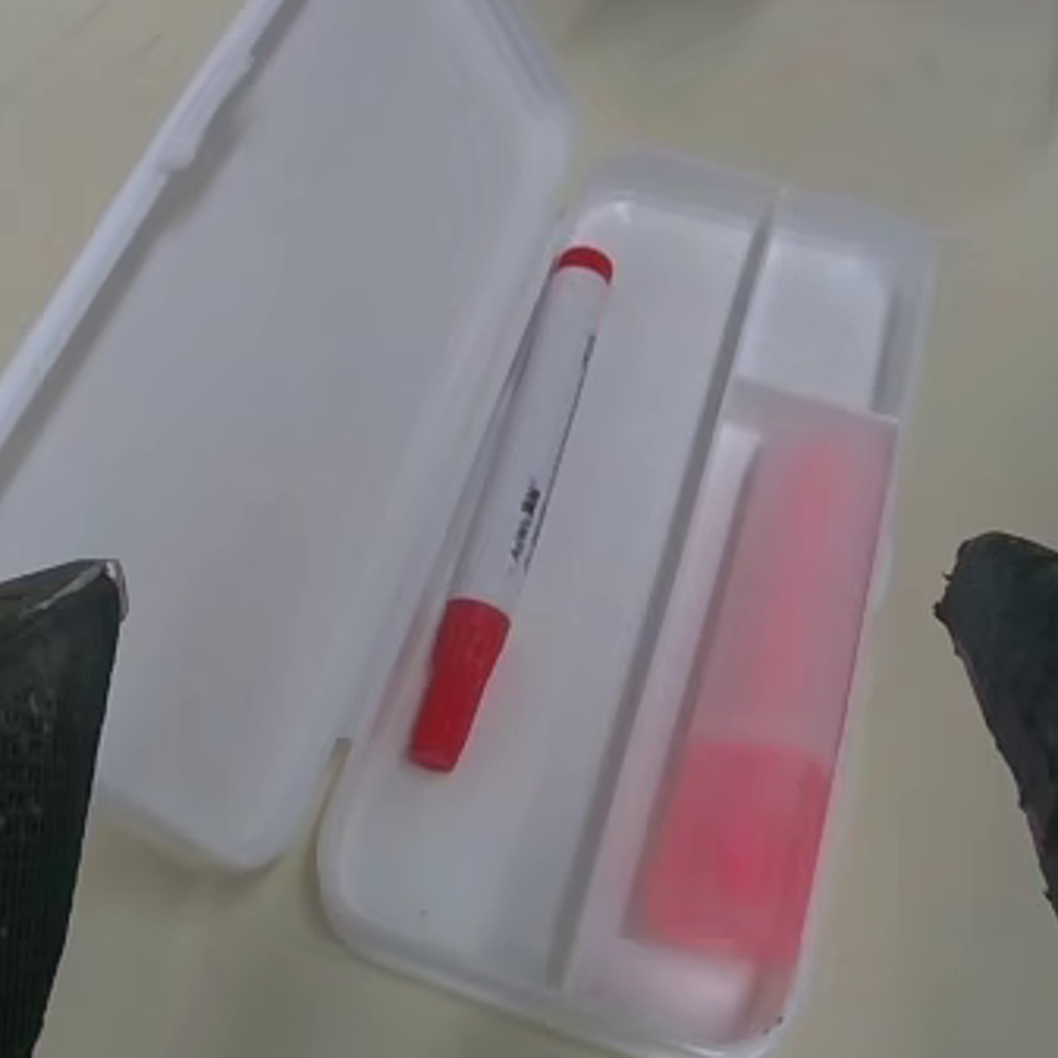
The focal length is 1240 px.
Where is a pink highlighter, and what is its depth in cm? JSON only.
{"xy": [729, 871], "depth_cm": 21.3}
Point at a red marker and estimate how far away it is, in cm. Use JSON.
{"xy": [497, 550], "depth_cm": 25.2}
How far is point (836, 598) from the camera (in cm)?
23.9
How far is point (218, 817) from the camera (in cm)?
20.8
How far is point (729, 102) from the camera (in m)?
0.328
